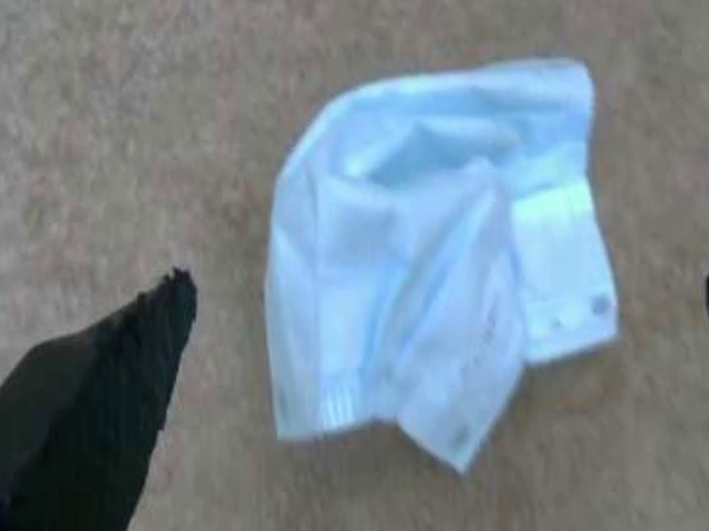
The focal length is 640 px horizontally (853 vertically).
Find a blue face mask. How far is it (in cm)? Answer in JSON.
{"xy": [438, 264], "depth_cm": 18.3}
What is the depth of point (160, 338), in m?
0.108
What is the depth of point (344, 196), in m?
0.169
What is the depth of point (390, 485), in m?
0.214
